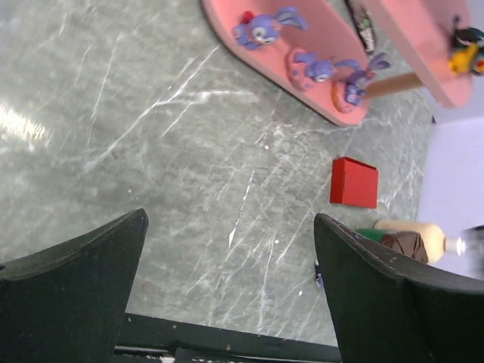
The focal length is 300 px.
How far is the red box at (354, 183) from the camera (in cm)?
55.3
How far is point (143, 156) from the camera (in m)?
0.319
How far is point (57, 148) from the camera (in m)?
0.268
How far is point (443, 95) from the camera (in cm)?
37.6
